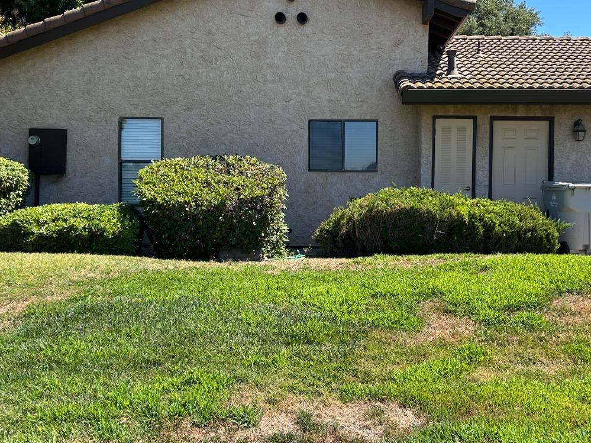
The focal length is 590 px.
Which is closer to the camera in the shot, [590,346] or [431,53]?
[590,346]

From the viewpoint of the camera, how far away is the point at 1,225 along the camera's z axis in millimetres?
8899

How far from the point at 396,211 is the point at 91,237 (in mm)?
4416

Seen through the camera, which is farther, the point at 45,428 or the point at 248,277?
the point at 248,277

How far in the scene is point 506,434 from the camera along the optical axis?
143 inches

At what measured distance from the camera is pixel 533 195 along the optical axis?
36.6 feet

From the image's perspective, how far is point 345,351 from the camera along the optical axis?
4.88 meters

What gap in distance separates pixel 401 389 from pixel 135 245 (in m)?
5.93

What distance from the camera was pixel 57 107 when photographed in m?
11.5

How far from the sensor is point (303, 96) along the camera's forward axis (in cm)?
1122

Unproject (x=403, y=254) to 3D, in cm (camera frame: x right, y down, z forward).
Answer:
(151, 46, 818)

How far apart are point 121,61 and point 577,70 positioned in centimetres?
896

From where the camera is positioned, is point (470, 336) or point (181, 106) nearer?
point (470, 336)

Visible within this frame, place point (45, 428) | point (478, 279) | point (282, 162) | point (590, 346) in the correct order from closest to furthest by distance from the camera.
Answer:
1. point (45, 428)
2. point (590, 346)
3. point (478, 279)
4. point (282, 162)

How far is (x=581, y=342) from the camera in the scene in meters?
4.98

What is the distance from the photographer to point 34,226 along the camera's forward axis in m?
8.77

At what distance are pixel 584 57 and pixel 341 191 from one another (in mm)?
6315

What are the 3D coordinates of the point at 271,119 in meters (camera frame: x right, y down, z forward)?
(-0.45, -1.97, 11.27)

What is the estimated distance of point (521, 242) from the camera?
819cm

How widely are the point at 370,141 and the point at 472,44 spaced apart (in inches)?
184

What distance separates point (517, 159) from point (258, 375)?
836cm

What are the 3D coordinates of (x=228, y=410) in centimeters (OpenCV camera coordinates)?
(-44, 125, 402)

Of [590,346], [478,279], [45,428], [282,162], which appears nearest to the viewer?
[45,428]
